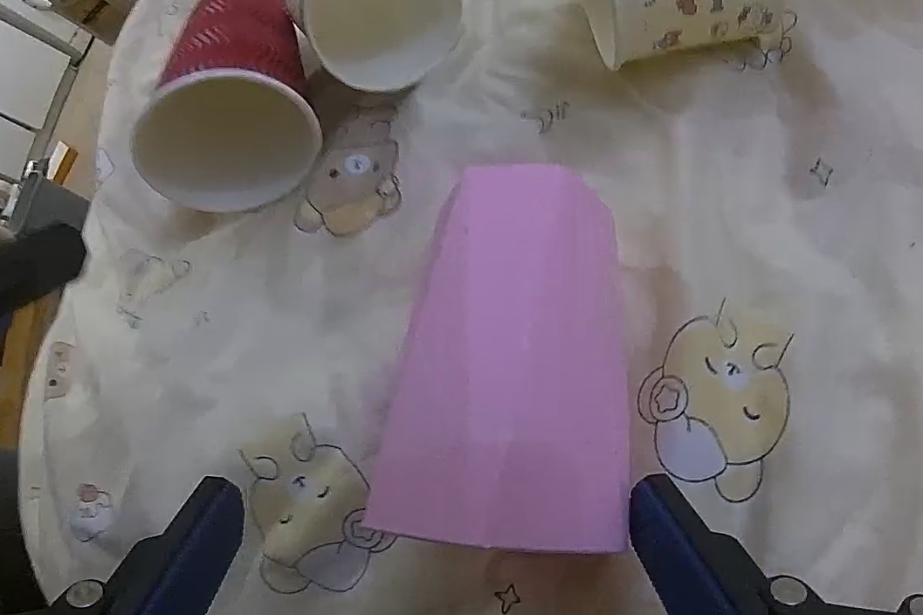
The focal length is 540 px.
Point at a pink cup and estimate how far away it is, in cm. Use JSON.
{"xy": [510, 367], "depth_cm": 11.3}
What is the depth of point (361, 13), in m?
0.194
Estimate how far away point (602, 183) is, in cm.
17.7
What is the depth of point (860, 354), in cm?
12.1
